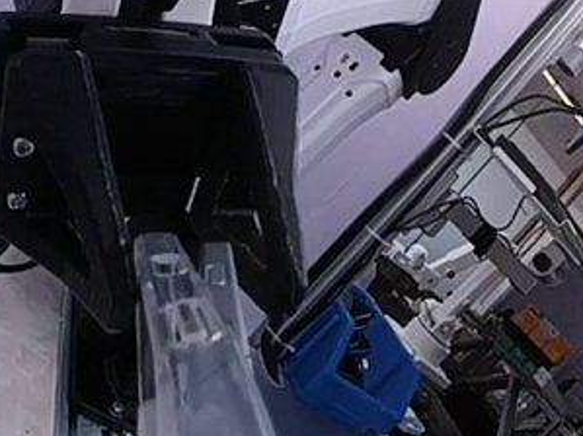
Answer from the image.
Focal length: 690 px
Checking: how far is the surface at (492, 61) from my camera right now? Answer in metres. 0.791m
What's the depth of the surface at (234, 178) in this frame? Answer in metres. 0.203m
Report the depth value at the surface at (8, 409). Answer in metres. 0.416m
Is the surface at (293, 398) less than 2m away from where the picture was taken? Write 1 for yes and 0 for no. 1
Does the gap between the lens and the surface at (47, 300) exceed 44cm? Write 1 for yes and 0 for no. 1
